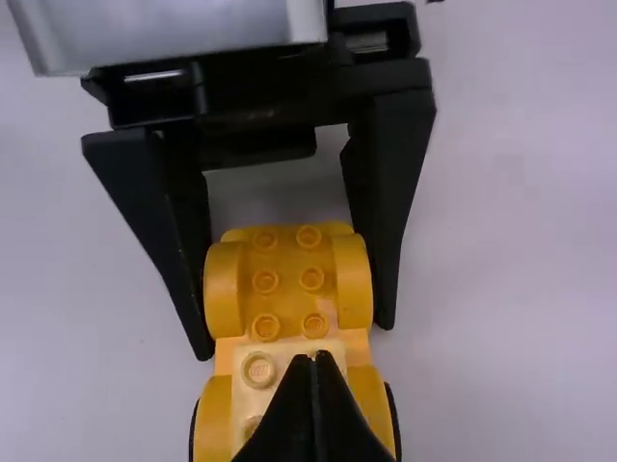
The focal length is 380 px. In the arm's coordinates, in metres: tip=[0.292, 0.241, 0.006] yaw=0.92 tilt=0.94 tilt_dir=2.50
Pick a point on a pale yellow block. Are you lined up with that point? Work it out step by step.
Pale yellow block: at (257, 386)
Going straight down, the gripper lands at: (314, 392)
Error right in the picture: about -0.015 m
Error up in the picture: about -0.002 m
Picture right, in the arm's axes = (cos(yaw), sin(yaw)) = (cos(0.92), sin(0.92)) = (0.606, 0.796)
Picture up, in the arm's axes = (-sin(yaw), cos(yaw)) = (-0.796, 0.606)
Move = error right * picture right + error up * picture up = -0.015 * (0.606, 0.796) + (-0.002) * (-0.796, 0.606) = (-0.007, -0.013) m
Target = tip + move = (0.292, 0.241) + (-0.007, -0.013) = (0.285, 0.228) m
Length of the move = sqrt((-0.007)^2 + (-0.013)^2) = 0.015 m
Lined up (within 0.02 m)? 0.015 < 0.02, so yes
